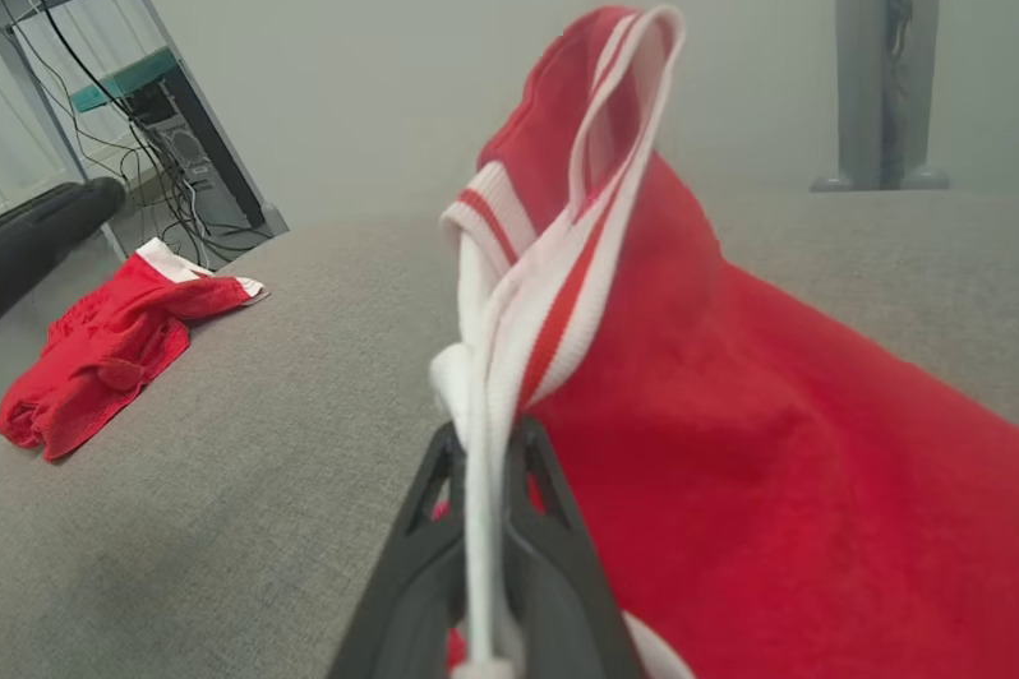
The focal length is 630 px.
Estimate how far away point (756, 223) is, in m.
0.339
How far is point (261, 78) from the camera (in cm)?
97.9
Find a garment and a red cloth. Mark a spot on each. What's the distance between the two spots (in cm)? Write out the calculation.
Garment: at (949, 617), depth ≈ 14.8 cm
Red cloth: at (115, 340), depth ≈ 42.1 cm
Gap in the image plane ≈ 36.7 cm
Depth gap = 42.1 − 14.8 = 27.3 cm
Straight-line distance = √(gap in the image plane² + depth gap²) = √(36.7² + 27.3²) = 45.7 cm
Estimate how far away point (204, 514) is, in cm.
29.3
